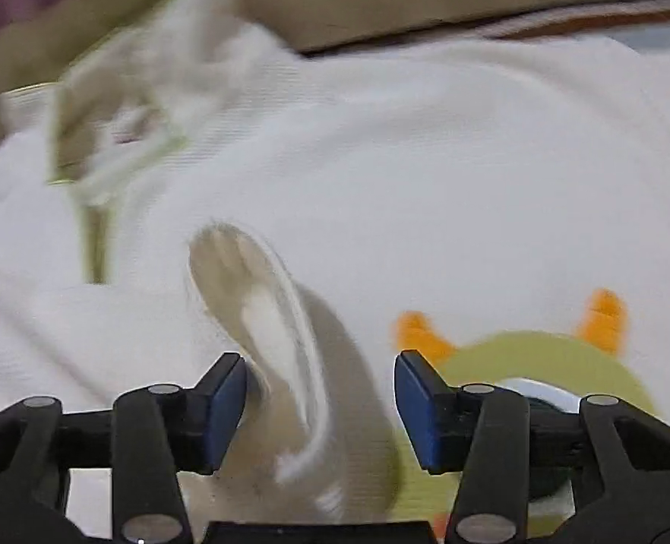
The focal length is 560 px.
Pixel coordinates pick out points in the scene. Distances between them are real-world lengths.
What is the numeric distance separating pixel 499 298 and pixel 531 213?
45mm

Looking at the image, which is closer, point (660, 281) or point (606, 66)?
point (660, 281)

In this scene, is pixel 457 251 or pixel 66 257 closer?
pixel 457 251

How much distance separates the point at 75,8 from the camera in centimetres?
29.0

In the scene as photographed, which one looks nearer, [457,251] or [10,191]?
[457,251]

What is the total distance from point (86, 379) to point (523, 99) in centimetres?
24.6

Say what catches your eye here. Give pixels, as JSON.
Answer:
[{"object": "sleeve cuff", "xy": [295, 358]}]

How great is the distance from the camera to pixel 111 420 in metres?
0.086

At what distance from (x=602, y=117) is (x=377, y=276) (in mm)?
140

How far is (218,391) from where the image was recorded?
4.18 inches

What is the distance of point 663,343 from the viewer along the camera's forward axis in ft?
0.568

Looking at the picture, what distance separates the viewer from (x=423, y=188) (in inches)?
9.54

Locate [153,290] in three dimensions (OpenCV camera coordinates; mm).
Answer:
(-81, 9, 241)

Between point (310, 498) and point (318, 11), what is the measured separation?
27.6cm

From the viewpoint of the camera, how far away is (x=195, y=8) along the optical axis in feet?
0.866

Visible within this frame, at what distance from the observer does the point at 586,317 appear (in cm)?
18.7

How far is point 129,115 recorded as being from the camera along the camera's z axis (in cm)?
30.3

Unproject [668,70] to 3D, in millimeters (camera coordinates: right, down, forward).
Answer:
(187, -107, 253)
